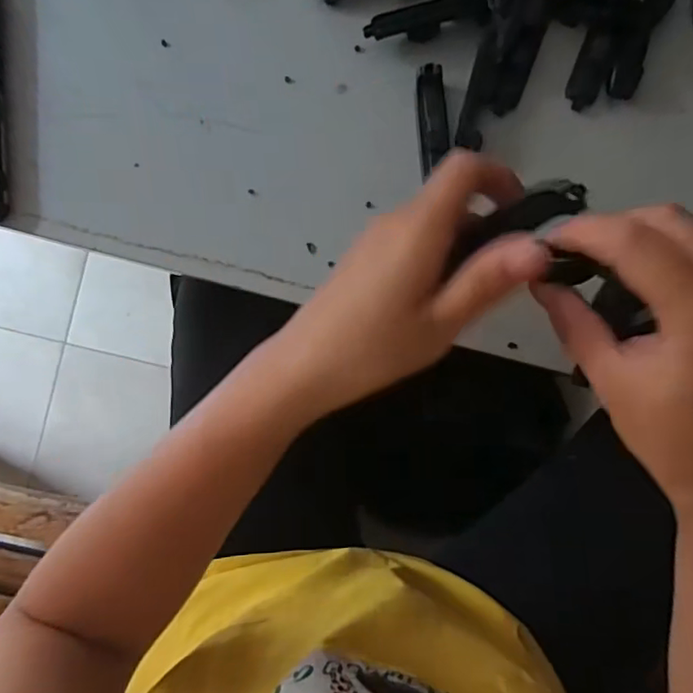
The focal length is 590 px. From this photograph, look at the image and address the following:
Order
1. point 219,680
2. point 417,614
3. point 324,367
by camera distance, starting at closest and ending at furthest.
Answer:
point 324,367, point 219,680, point 417,614

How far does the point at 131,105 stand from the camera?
376 mm

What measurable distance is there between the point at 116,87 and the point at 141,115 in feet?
0.079

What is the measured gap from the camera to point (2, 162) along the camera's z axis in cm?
37.0

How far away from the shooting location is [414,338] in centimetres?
23.7

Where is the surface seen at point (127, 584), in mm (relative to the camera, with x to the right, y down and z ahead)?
(-100, 109, 269)

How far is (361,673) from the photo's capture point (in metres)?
0.283

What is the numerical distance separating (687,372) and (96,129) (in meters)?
0.357

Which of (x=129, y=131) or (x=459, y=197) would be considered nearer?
(x=459, y=197)

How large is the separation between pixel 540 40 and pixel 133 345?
80.7 cm

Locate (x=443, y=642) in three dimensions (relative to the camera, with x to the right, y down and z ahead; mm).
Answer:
(62, 189, 380)

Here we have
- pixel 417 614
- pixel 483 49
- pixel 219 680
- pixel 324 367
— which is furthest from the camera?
pixel 417 614

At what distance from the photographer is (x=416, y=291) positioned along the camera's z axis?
237mm

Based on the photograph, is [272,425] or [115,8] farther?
[115,8]

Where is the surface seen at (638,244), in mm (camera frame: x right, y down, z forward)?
(106, -37, 217)

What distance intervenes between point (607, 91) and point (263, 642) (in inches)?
14.89

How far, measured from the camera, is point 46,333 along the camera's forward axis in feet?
3.139

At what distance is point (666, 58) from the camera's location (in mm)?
353

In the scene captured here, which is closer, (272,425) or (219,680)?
(272,425)

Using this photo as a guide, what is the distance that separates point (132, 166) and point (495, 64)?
0.750 feet

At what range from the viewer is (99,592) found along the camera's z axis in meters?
0.259

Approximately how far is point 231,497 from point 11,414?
0.846m

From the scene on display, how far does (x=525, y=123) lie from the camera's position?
0.360m
